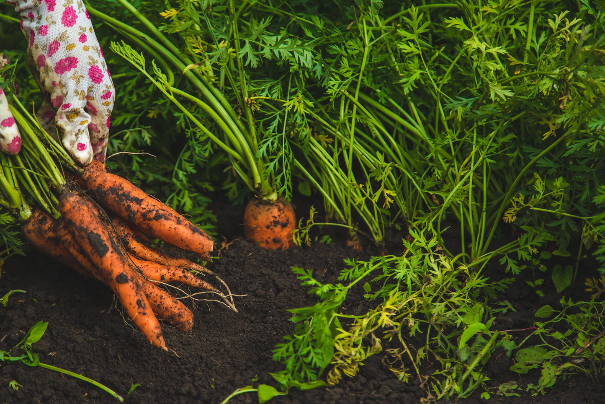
### What would you say the width of the orange carrot at column 110, row 263 is in millimeters? A rough figure will do. Reply in plain English.
It measures about 29 millimetres.

### How much length does the orange carrot at column 110, row 263 have in millimeters? A rough figure will do. Reply in plain English.
That's around 159 millimetres.

### How far from the orange carrot at column 110, row 263 is the green plant stalk at column 354, row 117 in millimeters? A rough figure will do. Reply in plain English.
Looks like 258 millimetres.

